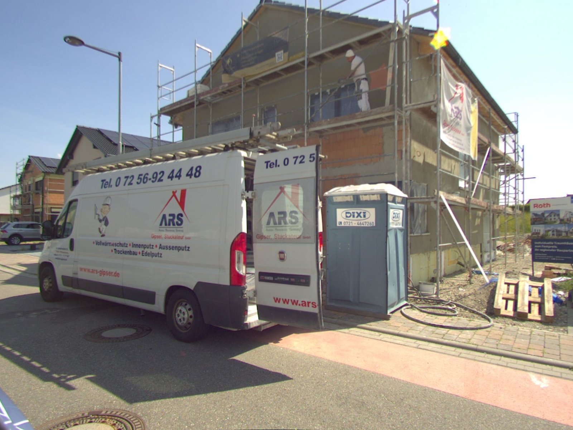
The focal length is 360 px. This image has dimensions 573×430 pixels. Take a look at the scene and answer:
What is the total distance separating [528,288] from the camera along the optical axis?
6.44 m

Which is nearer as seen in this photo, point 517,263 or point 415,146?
point 415,146

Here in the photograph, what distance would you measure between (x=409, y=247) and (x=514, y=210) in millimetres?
11626

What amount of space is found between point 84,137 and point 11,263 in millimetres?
12108

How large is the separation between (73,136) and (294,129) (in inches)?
956

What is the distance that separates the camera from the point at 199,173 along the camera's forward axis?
14.8ft

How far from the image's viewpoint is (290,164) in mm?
3848

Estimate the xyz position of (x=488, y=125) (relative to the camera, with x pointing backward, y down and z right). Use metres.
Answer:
(-11.53, -2.74, 6.40)

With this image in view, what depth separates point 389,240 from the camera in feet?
19.0

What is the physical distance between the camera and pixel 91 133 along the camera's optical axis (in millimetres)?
23009

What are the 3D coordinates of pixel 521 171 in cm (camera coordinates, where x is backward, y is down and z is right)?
(-1728, -201, 1111)

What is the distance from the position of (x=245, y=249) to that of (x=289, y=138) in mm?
1394

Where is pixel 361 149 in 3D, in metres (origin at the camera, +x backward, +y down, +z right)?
(-9.92, -1.75, 2.08)

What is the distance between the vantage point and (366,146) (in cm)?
983

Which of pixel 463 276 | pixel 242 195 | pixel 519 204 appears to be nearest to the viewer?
pixel 242 195

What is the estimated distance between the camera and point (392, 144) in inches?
369

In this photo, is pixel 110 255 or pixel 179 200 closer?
pixel 179 200

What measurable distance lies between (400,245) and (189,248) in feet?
12.3

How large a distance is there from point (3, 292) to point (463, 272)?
43.1ft

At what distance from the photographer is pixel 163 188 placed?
4828mm

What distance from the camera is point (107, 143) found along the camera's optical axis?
22.0m

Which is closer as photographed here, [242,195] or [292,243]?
[292,243]

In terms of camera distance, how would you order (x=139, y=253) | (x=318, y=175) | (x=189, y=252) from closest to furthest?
(x=318, y=175) < (x=189, y=252) < (x=139, y=253)
